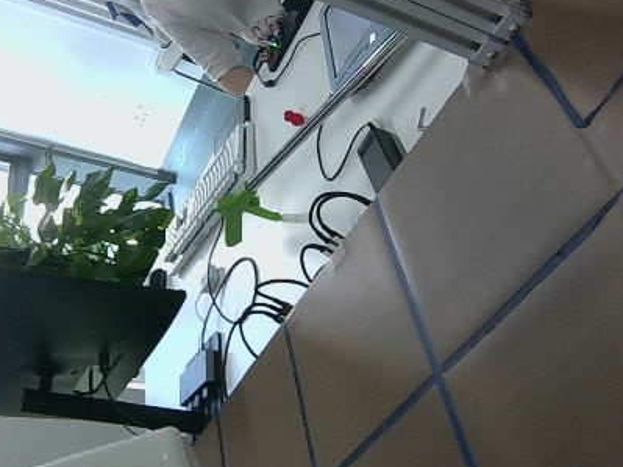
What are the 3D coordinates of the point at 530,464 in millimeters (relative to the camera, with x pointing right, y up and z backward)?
(168, -178, -566)

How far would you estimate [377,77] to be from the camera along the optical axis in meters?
1.036

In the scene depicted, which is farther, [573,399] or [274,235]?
[274,235]

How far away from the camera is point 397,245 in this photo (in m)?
0.781

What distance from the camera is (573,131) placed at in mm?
595

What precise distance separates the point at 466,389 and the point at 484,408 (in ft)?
0.097

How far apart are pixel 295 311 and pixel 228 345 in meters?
0.359

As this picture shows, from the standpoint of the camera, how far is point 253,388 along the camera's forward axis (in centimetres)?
102.2

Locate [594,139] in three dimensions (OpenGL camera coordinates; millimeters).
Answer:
(220, 73, -574)

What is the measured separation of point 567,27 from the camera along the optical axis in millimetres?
622

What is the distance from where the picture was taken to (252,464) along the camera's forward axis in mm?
980

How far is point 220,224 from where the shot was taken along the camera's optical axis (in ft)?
4.844

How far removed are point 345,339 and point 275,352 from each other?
17.9cm

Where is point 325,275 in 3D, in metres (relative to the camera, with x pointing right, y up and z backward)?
(0.017, -0.052, -0.901)

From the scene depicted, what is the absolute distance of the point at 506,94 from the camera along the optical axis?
0.674 m

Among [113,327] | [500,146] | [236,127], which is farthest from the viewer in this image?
[236,127]

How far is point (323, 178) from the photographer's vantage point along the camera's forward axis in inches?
43.49

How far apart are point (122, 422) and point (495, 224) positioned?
2.777 feet

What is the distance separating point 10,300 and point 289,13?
0.701 metres

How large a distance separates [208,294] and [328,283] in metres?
0.594

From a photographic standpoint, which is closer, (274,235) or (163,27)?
(274,235)

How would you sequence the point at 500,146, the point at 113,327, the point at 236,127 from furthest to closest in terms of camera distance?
the point at 236,127 → the point at 113,327 → the point at 500,146

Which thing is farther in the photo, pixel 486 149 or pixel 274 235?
pixel 274 235
